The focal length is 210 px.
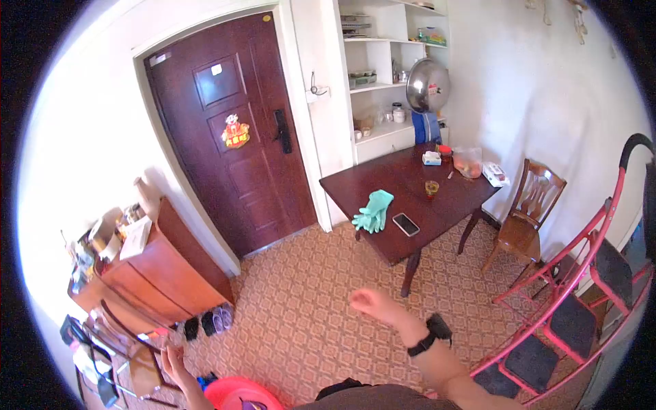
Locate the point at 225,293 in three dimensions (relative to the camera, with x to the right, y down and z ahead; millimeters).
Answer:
(-1066, 785, 1651)

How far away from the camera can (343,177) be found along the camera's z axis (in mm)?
1529

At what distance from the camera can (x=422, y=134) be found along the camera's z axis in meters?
1.918

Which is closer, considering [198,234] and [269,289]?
[198,234]

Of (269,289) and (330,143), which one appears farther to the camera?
(269,289)

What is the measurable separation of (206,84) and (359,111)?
1.430m

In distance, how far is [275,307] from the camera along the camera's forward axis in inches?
64.14

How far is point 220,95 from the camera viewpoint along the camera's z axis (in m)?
1.156

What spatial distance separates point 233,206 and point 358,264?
1.271m

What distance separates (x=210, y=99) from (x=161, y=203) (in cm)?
78.6

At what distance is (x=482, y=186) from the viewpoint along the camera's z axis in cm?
134.9

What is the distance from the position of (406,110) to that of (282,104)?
4.165 ft

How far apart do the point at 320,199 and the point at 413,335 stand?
5.675ft

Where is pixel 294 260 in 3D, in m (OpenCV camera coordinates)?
(-0.444, 0.495, 2.011)

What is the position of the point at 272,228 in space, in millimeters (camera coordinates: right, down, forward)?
(-703, 195, 2130)

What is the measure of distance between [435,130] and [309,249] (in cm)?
186.6

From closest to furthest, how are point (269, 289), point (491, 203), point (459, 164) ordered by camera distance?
1. point (459, 164)
2. point (269, 289)
3. point (491, 203)

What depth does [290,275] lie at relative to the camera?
1861mm

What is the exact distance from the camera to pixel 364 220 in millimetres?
1114

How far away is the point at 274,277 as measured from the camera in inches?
73.02

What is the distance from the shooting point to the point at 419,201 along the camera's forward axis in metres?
1.243

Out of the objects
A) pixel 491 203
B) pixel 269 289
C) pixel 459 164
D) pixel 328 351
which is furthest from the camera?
pixel 491 203

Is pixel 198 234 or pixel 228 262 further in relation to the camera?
pixel 228 262
